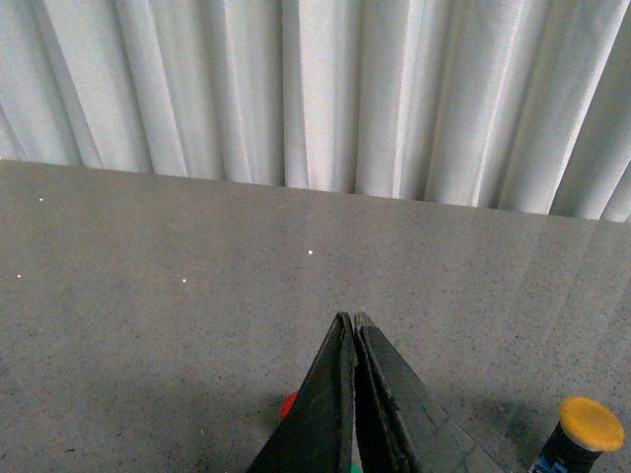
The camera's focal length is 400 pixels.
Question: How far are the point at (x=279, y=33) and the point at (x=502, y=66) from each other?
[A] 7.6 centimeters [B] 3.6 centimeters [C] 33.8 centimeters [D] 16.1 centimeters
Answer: C

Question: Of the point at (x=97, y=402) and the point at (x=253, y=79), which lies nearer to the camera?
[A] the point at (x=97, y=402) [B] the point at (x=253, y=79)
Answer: A

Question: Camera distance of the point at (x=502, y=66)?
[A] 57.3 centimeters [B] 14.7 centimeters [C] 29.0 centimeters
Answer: A

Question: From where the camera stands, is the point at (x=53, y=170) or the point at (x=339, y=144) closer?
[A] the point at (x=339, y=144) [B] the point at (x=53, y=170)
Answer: A

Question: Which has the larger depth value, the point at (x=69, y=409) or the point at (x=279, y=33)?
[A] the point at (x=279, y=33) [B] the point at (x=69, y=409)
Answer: A

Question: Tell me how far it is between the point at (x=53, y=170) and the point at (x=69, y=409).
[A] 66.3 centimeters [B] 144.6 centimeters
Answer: A

